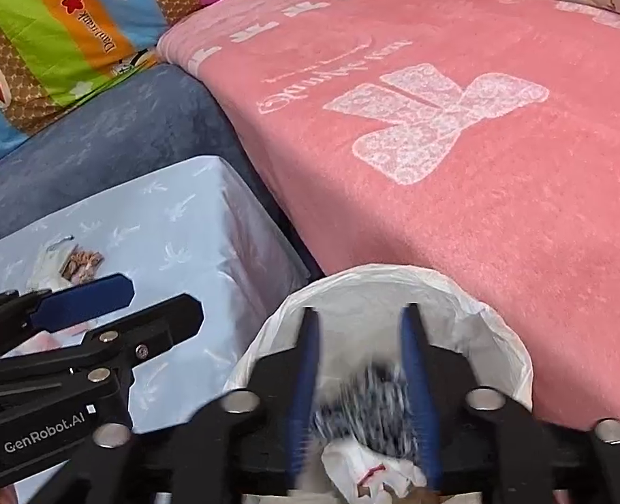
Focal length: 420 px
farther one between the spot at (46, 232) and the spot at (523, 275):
The spot at (46, 232).
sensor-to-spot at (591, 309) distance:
281 millimeters.
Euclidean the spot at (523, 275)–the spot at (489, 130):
212 millimeters.
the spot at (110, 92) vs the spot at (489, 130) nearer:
The spot at (489, 130).
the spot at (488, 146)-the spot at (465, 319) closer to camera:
The spot at (465, 319).
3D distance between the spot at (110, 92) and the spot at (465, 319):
1127 millimeters.
